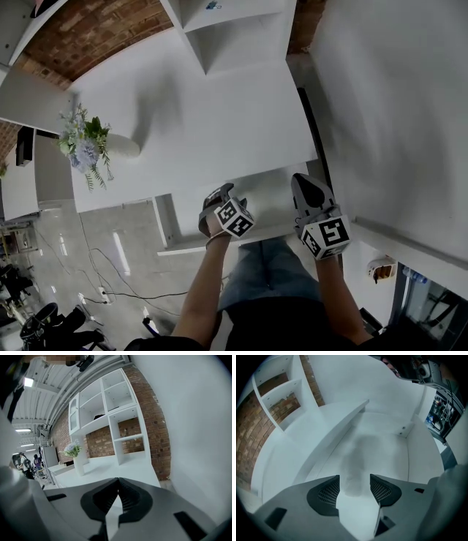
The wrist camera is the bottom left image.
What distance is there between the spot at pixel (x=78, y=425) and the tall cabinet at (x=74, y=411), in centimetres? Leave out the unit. 26.9
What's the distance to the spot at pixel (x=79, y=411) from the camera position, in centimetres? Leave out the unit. 64.6
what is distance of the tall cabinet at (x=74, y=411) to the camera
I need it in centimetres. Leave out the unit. 67.2
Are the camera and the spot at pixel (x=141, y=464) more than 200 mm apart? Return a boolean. True
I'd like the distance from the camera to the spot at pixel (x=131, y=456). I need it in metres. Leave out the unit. 0.672
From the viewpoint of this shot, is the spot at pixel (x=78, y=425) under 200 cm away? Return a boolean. True
